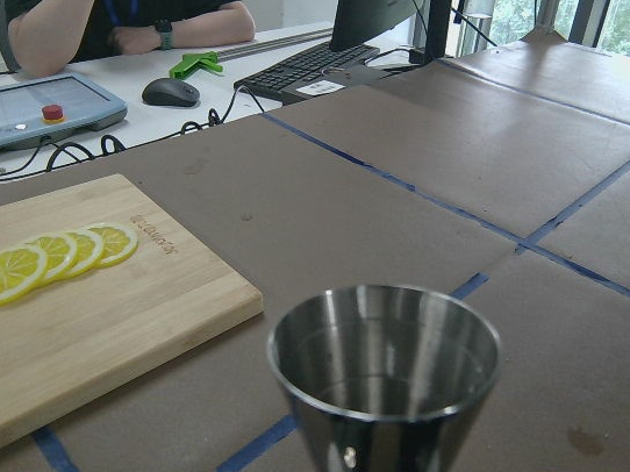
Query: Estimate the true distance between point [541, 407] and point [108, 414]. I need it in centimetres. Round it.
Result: 27 cm
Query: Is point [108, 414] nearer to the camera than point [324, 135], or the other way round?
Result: point [108, 414]
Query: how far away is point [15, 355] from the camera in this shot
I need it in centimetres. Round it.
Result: 34 cm
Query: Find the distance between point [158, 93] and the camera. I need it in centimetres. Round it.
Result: 101 cm
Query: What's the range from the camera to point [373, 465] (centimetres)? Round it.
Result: 10 cm
